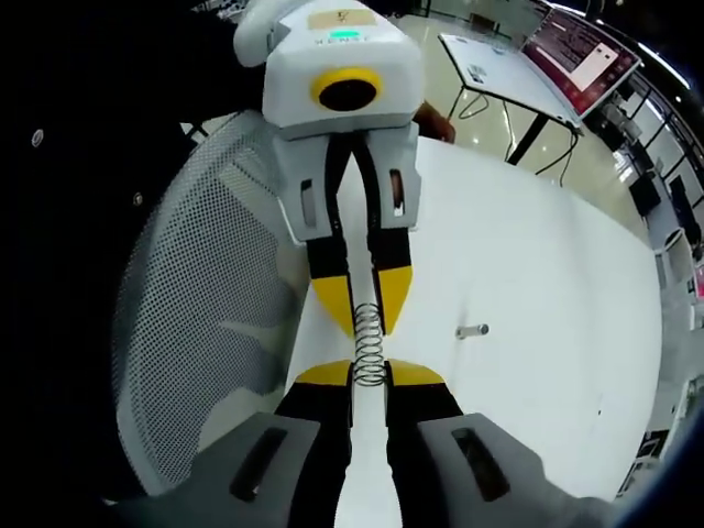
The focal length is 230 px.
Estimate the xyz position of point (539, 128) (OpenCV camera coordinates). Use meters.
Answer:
(0.523, -0.392, 0.449)

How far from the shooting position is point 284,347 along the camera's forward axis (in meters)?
0.284

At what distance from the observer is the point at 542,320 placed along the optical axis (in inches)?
10.42

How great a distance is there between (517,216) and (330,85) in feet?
1.258

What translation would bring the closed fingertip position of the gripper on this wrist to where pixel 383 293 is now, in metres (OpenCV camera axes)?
(0.009, -0.043, 0.013)

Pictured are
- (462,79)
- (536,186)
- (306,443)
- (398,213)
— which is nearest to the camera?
(306,443)

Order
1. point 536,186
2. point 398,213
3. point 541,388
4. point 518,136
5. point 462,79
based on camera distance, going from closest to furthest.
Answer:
point 398,213
point 541,388
point 462,79
point 536,186
point 518,136

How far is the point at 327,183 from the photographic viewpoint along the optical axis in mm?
123

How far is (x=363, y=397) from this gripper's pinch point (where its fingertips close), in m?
0.141

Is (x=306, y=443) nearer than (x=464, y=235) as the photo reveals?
Yes

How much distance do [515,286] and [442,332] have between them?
135 mm

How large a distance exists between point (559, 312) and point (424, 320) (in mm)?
244

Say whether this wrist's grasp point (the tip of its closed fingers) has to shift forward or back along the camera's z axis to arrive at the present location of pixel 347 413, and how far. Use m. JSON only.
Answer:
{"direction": "back", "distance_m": 0.060}

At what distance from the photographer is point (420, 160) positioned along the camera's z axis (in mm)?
358

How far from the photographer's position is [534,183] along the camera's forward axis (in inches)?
14.15

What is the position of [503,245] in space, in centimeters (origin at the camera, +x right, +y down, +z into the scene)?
(21.4, -2.4, 30.6)

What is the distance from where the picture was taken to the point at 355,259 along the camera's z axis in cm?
29.3

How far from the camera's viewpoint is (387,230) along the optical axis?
5.18 inches

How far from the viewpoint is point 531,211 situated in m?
0.333

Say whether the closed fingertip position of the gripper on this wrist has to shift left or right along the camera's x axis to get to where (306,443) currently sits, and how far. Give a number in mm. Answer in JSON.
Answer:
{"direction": "left", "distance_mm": 19}

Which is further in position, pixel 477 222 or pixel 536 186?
pixel 536 186

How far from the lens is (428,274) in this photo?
28.8 centimetres

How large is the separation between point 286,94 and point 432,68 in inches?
112.29

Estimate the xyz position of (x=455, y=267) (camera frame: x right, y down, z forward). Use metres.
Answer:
(0.125, 0.008, 0.292)

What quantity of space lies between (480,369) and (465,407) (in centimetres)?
5.3

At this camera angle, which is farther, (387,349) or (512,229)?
(512,229)

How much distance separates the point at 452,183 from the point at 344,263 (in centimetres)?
29.0
